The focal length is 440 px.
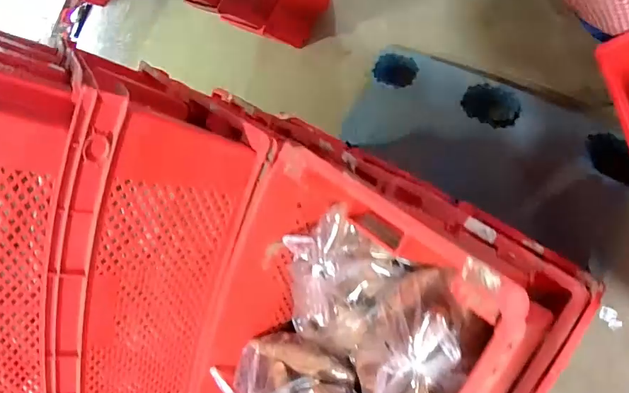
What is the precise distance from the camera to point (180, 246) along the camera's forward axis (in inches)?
26.29

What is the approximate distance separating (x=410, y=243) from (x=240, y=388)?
1.633ft

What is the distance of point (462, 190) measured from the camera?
136.5 centimetres

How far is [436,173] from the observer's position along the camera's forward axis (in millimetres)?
1430

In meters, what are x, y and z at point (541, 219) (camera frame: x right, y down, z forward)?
(0.683, 0.063, 1.187)

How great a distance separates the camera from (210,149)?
0.672m

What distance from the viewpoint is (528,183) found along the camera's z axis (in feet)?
4.031

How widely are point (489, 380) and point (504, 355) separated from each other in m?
0.033

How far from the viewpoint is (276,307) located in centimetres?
79.3

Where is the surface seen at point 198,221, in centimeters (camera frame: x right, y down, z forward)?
(-18.7, 3.5, 67.9)

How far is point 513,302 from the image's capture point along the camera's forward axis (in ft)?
1.190

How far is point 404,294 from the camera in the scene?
1.851 ft

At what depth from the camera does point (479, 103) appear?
146.5 cm

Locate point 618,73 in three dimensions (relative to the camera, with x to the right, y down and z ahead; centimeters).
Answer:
(58.3, -27.0, 69.3)

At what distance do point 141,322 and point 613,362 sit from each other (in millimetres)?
1370
